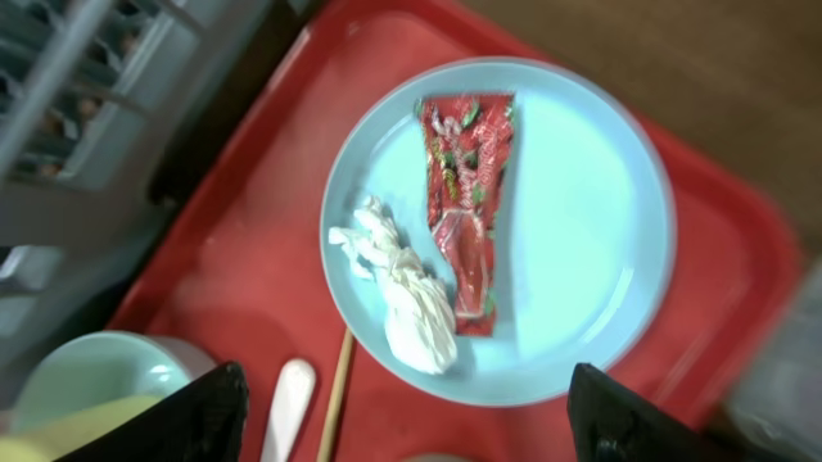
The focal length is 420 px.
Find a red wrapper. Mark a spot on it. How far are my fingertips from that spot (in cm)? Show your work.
Where the fingertips would meet: at (405, 383), depth ≈ 9.5 cm
Red wrapper: at (466, 119), depth ≈ 23.7 cm
Forward = object depth − fingertip depth = 23.7 − 9.5 = 14.2 cm
Right of the fingertips ≈ 3.4 cm
Down from the fingertips ≈ -9.8 cm
Total distance = √(forward² + right² + down²) = √(14.2² + 3.4² + (-9.8)²) = 17.6 cm
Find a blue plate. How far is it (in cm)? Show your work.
Location: (586, 243)
Edges: (346, 319), (648, 141)
Size in the image = √((648 − 346)² + (319 − 141)²) = 351 px
Actual size ≈ 18.8 cm
Distance from the camera = focal length × actual size ÷ size in the image = 420 × 18.8 ÷ 351 = 22.5 cm
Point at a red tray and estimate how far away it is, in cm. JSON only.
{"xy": [229, 293], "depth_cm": 26.2}
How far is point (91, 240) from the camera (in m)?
0.23
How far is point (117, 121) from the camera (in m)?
0.21
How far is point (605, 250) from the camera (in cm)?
22.9
